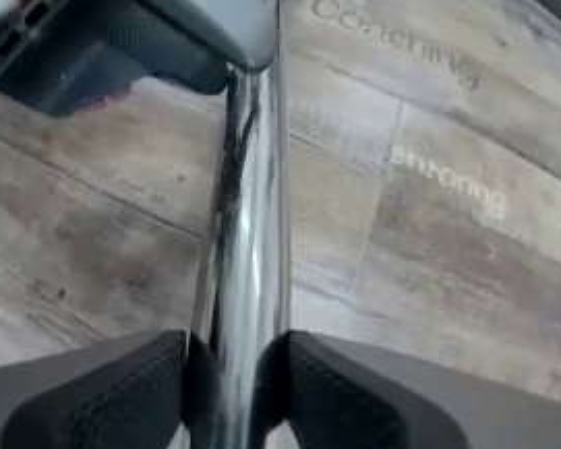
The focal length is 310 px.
**Question:** Pixel (228,30) is it farther from camera than pixel (381,185)? (yes/no)
**Answer:** no

**Question:** If I'm looking through this camera, how far away is pixel (514,216)? Tell me briefly.
**Answer:** Roughly 27.2 centimeters from the viewpoint.

**Question:** Compute the depth of pixel (487,112) in camera coordinates. Tell me briefly.
**Answer:** Roughly 29.2 centimeters from the viewpoint.

**Question:** Give me the range from the camera to pixel (495,56). Tell me briefly.
**Answer:** It's 31.1 centimeters away.

**Question:** Pixel (228,30) from pixel (108,201), distance? Tell me briefly.
**Answer:** Close to 17.8 centimeters.

**Question:** Out of pixel (464,139) and pixel (108,201), which is closer in? Tell me briefly.
**Answer:** Pixel (108,201) is nearer the lens.

